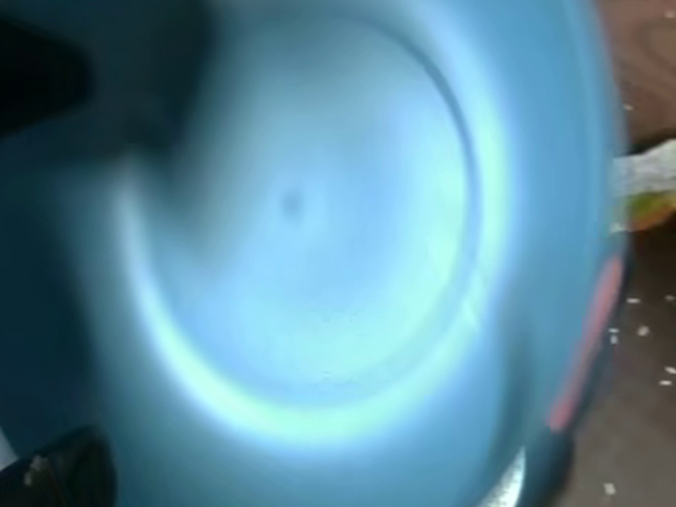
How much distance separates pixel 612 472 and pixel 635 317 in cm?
10.8

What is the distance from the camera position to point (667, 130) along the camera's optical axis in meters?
0.484

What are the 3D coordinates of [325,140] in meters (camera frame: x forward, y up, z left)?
(0.190, 0.033, 0.003)

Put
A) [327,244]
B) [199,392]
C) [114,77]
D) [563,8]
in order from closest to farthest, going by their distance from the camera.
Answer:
[563,8] < [327,244] < [199,392] < [114,77]

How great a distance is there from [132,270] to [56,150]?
0.050m

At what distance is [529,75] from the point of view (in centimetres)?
14.6

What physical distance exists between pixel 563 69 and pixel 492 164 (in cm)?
2.9

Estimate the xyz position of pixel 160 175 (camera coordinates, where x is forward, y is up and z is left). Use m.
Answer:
(0.233, 0.027, 0.061)

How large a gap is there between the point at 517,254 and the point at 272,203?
3.25 inches

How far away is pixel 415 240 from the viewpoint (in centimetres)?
17.0

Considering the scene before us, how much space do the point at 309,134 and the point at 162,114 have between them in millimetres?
68

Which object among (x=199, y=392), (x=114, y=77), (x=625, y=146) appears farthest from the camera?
(x=625, y=146)

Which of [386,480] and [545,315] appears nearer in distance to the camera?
[545,315]

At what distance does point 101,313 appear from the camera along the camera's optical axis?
0.742ft

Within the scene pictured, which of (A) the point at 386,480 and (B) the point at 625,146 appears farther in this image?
(B) the point at 625,146

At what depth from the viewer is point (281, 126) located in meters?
0.201

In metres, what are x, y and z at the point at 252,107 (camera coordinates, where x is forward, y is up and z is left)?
(0.210, 0.047, 0.027)

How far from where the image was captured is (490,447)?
0.151 metres

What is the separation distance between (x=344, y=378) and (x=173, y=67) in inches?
4.98

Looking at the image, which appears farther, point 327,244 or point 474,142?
point 327,244

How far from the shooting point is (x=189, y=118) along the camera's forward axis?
229 millimetres

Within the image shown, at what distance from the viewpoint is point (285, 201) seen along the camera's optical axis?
0.198 meters

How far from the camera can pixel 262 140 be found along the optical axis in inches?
8.13
